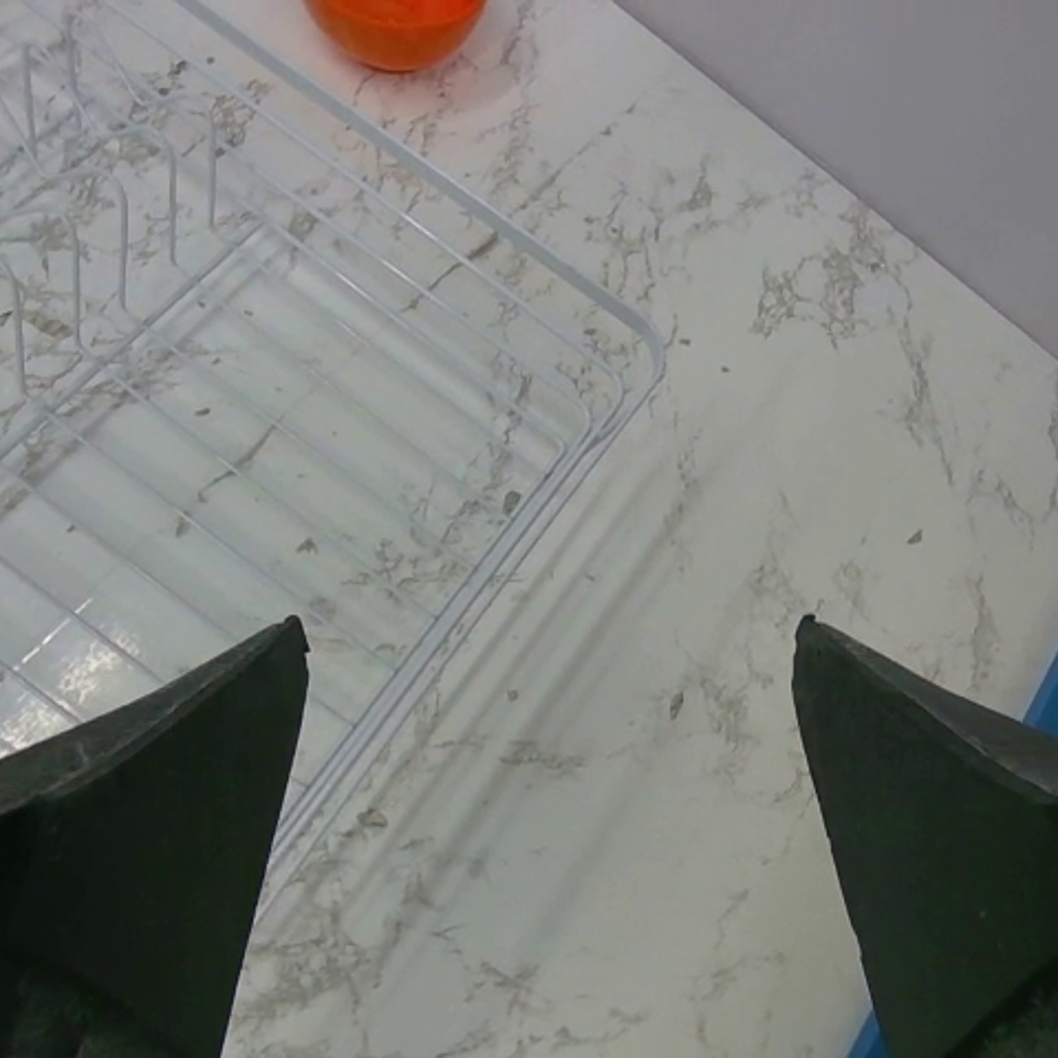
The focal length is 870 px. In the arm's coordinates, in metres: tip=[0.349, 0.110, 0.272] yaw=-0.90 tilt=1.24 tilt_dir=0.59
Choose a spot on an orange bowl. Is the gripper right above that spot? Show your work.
Orange bowl: pixel (389, 34)
Spot straight below the gripper: (421, 783)
Error right in the picture ~ -0.042 m
Error up in the picture ~ 0.370 m
Picture right, in the arm's axes = (cos(yaw), sin(yaw)) = (cos(-0.90), sin(-0.90)) = (0.622, -0.783)
Picture up, in the arm's axes = (-sin(yaw), cos(yaw)) = (0.783, 0.622)
Move = error right * picture right + error up * picture up = -0.042 * (0.622, -0.783) + 0.370 * (0.783, 0.622) = (0.264, 0.263) m
Goal = tip + move = (0.349, 0.110) + (0.264, 0.263) = (0.613, 0.373) m
Distance to move = sqrt(0.264**2 + 0.263**2) = 0.373 m
Lined up (within 0.02 m)? 0.373 >= 0.02, so no
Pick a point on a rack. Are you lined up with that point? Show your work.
Rack: pixel (212, 373)
Spot straight below the gripper: (421, 783)
Error right in the picture ~ -0.112 m
Error up in the picture ~ 0.191 m
Picture right, in the arm's axes = (cos(yaw), sin(yaw)) = (cos(-0.90), sin(-0.90)) = (0.622, -0.783)
Picture up, in the arm's axes = (-sin(yaw), cos(yaw)) = (0.783, 0.622)
Move = error right * picture right + error up * picture up = -0.112 * (0.622, -0.783) + 0.191 * (0.783, 0.622) = (0.080, 0.206) m
Goal = tip + move = (0.349, 0.110) + (0.080, 0.206) = (0.429, 0.316) m
Distance to move = sqrt(0.080**2 + 0.206**2) = 0.221 m
Lined up (within 0.02 m)? 0.221 >= 0.02, so no
